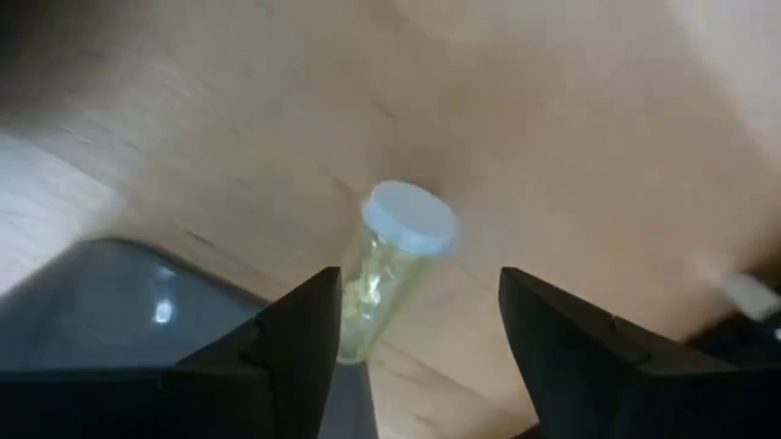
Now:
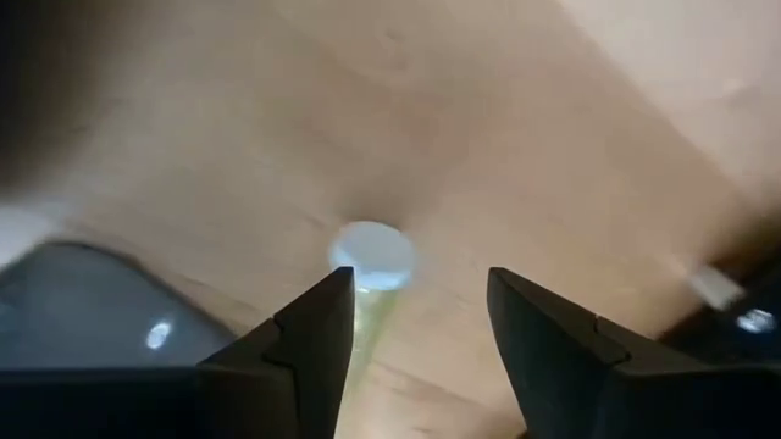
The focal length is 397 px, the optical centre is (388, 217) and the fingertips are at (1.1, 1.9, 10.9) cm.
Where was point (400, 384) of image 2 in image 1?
[407, 369]
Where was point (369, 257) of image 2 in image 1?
[407, 218]
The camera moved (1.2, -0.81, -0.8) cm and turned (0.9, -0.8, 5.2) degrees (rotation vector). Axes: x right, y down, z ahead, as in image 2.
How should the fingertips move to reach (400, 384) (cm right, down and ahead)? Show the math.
In image 1: (407, 369)
Lens distortion: small
Without the rotation = (407, 369) rotated by (-0.9, 0.8, -5.2) degrees = (427, 374)
Parallax in x = 427 - 400 = 27 px
Pixels from centre = 427 - 388 = 39 px
Depth = (focal length · move right - pixels from centre · move ahead) / parallax = (397 · 1.2 - 39 · (-0.8)) / 27 = (476.4 - (-31.2)) / 27 = 507.6 / 27 = 18.8 cm
Right of the camera = (x - centre x) · depth / focal length = (400 - 388) · 18.8 / 397 = 0.6 cm
Down from the camera = (y - centre y) · depth / focal length = (384 - 217) · 18.8 / 397 = 7.9 cm
From the fingertips = (right, down, depth) - fingertips = (0.6, 7.9, 18.8) - (1.1, 1.9, 10.9) = (-0.5, 6.0, 7.9) cm
If I closed now, would that point be between the fingertips? no
